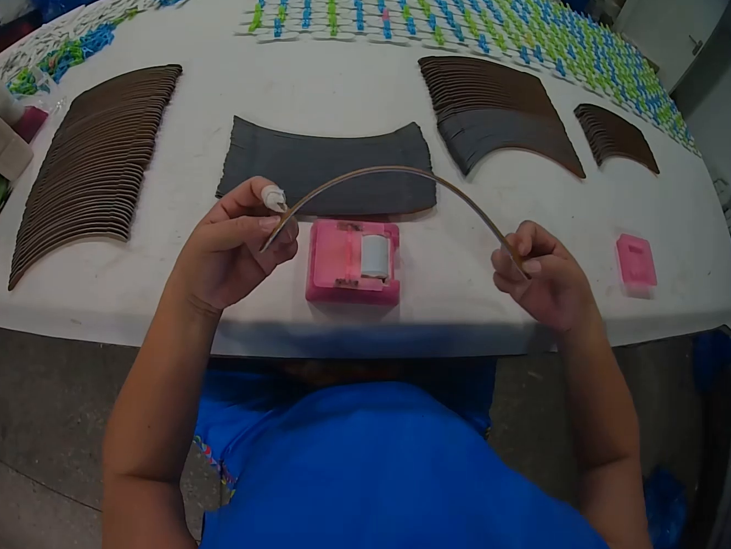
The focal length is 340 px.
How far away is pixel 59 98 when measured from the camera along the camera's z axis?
0.472 metres

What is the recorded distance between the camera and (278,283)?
1.355 feet

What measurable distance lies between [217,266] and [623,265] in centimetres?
65.3

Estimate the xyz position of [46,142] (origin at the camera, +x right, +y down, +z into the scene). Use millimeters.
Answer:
(-658, -301, 428)

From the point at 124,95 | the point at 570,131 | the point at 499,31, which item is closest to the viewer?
the point at 124,95

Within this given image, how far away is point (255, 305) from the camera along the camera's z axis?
39.6 centimetres

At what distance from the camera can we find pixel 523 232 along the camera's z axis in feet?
1.029

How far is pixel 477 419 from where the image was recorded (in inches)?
20.94

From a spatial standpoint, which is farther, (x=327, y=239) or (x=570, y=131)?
(x=570, y=131)

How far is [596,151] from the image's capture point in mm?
566

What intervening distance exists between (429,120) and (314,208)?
25.8cm

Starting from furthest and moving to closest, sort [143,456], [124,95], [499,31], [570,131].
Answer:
[499,31] > [570,131] > [124,95] > [143,456]

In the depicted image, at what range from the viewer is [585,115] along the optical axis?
0.599 m

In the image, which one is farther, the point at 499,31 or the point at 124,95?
the point at 499,31

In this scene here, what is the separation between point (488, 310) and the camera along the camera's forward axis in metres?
0.437

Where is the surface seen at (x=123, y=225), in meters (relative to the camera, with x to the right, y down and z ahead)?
(-0.350, -0.076, 0.395)

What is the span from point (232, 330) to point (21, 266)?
1.402ft

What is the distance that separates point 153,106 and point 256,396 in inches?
21.94

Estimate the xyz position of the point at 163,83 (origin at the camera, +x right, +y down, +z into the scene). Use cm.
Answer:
(-36.9, -38.0, 48.4)

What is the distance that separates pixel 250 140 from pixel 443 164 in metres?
0.297

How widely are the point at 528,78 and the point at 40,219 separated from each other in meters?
1.037

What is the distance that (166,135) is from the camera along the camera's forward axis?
0.459 meters

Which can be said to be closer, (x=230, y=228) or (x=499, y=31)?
(x=230, y=228)
